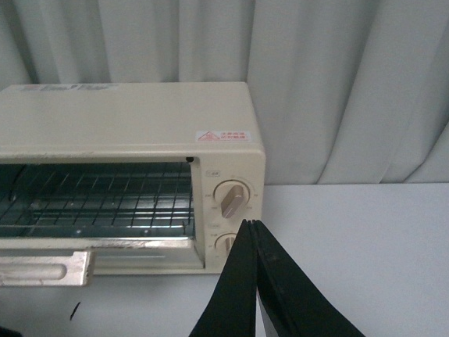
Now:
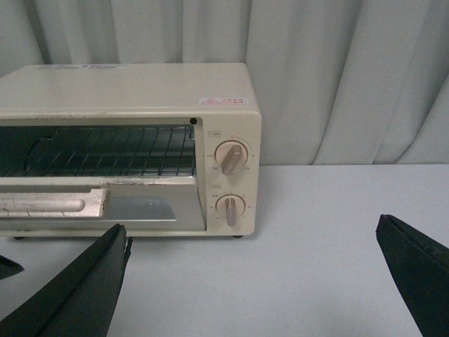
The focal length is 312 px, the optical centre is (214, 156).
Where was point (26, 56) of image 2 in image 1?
[9, 73]
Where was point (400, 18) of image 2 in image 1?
[416, 36]
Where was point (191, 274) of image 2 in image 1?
[189, 316]
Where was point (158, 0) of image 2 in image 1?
[152, 16]
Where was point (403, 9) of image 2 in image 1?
[419, 27]
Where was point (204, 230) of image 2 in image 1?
[203, 268]
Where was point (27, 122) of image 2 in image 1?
[6, 161]
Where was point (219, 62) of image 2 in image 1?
[219, 81]
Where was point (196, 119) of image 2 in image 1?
[193, 157]
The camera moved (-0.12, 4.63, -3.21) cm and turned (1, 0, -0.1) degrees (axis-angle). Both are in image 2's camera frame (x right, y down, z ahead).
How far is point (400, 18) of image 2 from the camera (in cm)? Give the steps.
In image 1: (416, 36)
Lens distortion: small
Corrected for the turn = (416, 36) rotated by (-1, 0, 0.1) degrees = (415, 43)
Parallax in y = 43 - 18 = 25 px
Pixels from centre = 43 - 156 = -113 px
Depth = (focal length * move down - pixels from centre * move ahead) / parallax = (312 * 4.63 - (-113) * (-3.21)) / 25 = (1444.56 - 362.73) / 25 = 1081.83 / 25 = 43.3 cm
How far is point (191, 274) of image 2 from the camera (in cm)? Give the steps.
In image 1: (189, 316)
Lens distortion: small
Corrected for the turn = (189, 316) rotated by (-1, 0, 0.1) degrees = (188, 323)
Parallax in y = 323 - 274 = 49 px
Pixels from centre = 323 - 156 = 167 px
Depth = (focal length * move down - pixels from centre * move ahead) / parallax = (312 * 4.63 - 167 * (-3.21)) / 49 = (1444.56 - (-536.07)) / 49 = 1980.63 / 49 = 40.4 cm
